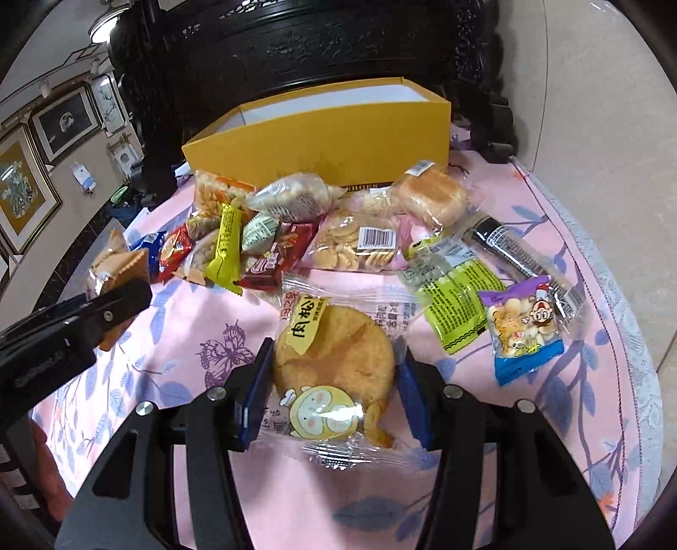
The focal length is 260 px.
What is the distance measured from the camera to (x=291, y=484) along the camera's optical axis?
127 mm

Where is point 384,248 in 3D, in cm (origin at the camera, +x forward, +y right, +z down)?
(21.1, 4.0, -2.4)

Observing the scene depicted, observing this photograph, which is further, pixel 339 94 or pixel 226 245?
pixel 339 94

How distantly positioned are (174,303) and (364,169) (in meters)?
0.26

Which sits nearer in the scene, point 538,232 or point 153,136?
point 538,232

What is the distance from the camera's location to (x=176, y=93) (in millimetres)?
403

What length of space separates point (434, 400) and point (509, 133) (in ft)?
1.41

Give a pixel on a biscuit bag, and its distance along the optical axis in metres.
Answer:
[360, 250], 0.217 metres

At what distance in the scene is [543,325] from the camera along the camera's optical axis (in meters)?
0.15

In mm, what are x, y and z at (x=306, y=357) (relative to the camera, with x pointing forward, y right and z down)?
(96, -11, 30)

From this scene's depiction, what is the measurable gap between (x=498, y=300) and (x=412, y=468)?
0.13 metres

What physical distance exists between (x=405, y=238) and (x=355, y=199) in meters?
0.08

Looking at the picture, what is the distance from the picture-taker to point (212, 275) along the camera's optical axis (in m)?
0.20

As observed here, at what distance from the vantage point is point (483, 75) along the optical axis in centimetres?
27.6

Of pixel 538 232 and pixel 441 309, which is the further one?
pixel 538 232

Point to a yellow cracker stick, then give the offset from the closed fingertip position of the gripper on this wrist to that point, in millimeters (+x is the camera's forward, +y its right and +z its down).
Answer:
(224, 250), offset (89, -100, -61)

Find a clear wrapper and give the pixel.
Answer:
(334, 360)

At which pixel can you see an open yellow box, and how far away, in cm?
[322,136], 25.2 cm

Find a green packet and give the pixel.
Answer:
(457, 305)

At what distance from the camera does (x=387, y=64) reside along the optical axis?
0.38 metres

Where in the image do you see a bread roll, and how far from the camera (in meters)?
(432, 195), 0.216 meters

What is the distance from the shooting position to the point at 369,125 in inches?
9.48

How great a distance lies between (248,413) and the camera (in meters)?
0.07
